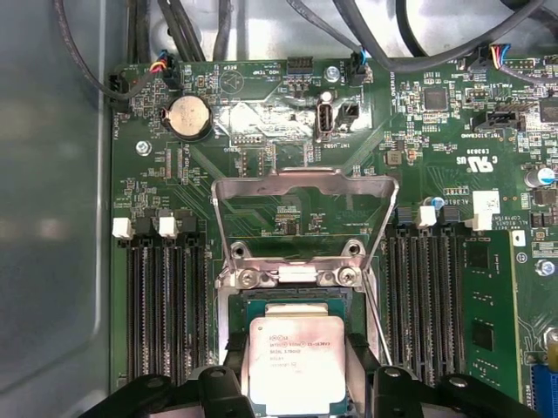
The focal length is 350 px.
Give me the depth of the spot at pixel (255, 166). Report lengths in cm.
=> 17.0 cm
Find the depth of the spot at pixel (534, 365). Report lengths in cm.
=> 16.3 cm
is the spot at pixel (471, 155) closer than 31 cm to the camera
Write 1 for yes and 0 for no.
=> 1
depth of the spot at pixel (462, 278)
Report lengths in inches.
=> 6.3 in
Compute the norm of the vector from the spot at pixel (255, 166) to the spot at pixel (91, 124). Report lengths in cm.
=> 7.8 cm
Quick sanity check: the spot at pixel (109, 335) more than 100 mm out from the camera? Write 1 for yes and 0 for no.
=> 1
